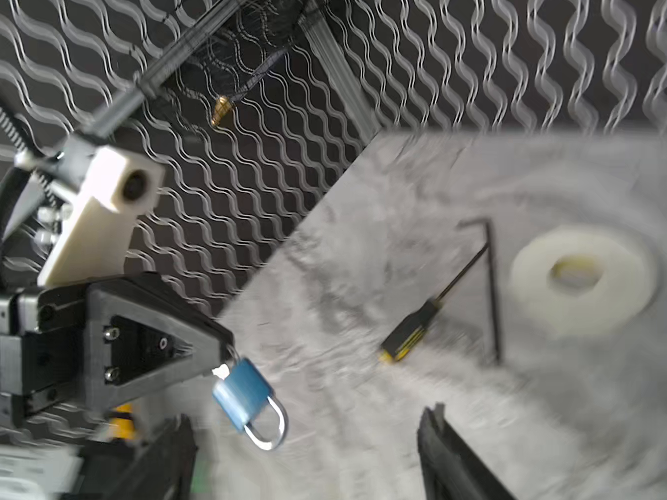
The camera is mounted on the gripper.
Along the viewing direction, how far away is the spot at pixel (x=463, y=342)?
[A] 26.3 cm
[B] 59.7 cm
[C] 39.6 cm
[C] 39.6 cm
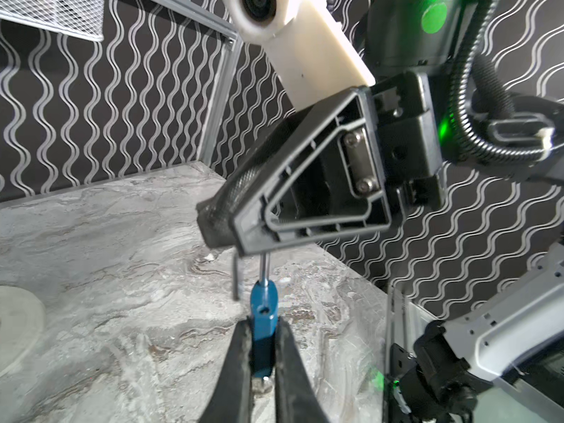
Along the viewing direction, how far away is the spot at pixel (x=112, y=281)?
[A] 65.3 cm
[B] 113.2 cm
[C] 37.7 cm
[C] 37.7 cm
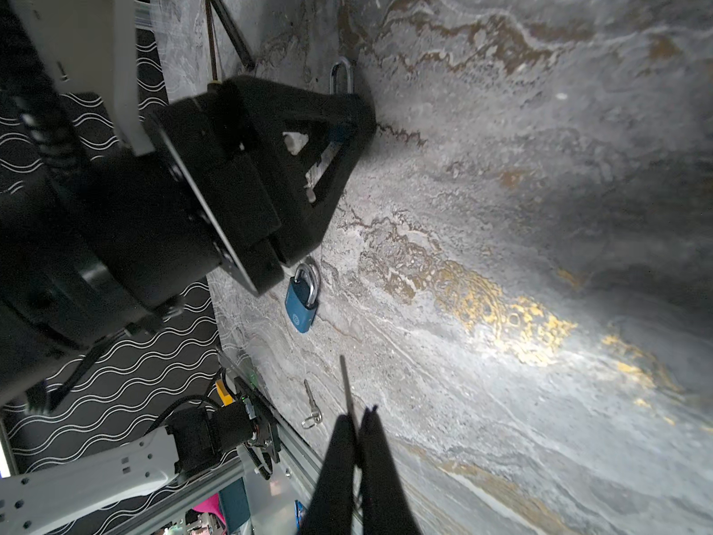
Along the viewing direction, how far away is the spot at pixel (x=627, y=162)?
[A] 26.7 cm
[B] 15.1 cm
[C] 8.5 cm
[C] 8.5 cm
